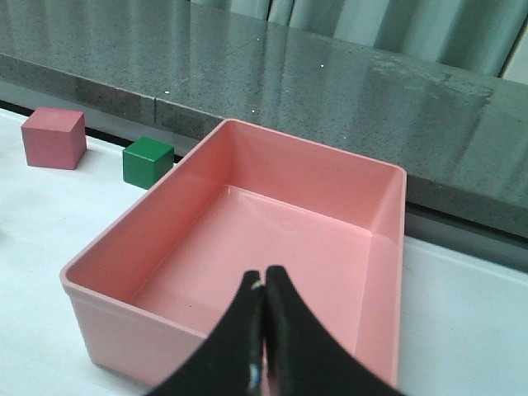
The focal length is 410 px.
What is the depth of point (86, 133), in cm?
63.6
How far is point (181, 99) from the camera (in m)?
0.574
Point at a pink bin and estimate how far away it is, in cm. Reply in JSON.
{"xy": [261, 197], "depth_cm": 56.7}
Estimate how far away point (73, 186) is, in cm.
53.2
